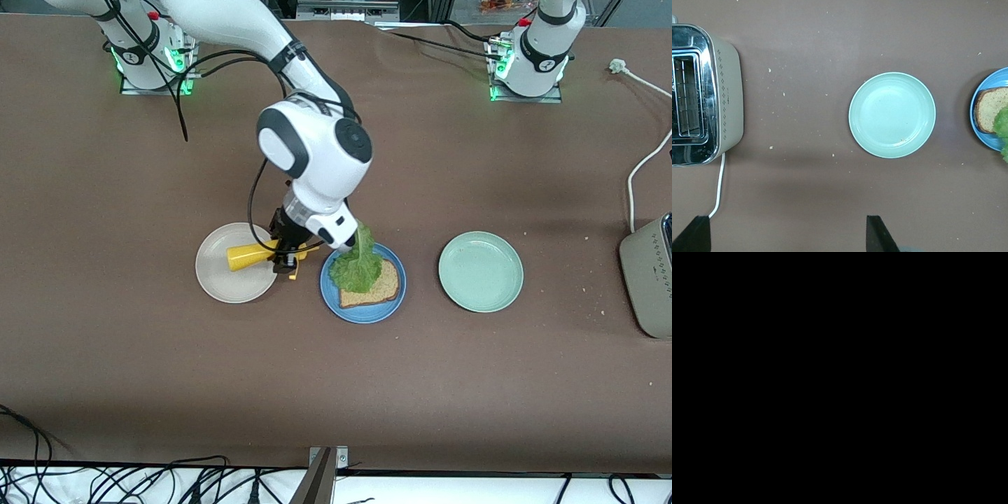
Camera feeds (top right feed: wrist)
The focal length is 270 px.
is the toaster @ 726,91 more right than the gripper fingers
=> Nope
